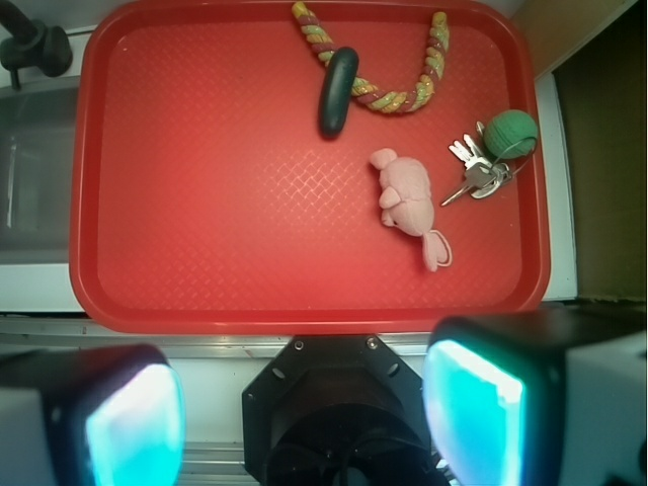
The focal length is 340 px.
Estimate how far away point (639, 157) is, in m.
0.229
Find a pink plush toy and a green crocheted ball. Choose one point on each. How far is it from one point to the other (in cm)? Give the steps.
Pink plush toy: pixel (407, 196), depth ~ 25.5 cm
Green crocheted ball: pixel (509, 134), depth ~ 25.9 cm
Gap across the image ~ 10.1 cm
Depth gap = 25.9 - 25.5 = 0.4 cm
Total distance = sqrt(gap across the image**2 + depth gap**2) = sqrt(10.1**2 + 0.4**2) = 10.1 cm
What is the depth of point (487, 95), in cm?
29.8
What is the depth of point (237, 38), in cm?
29.3
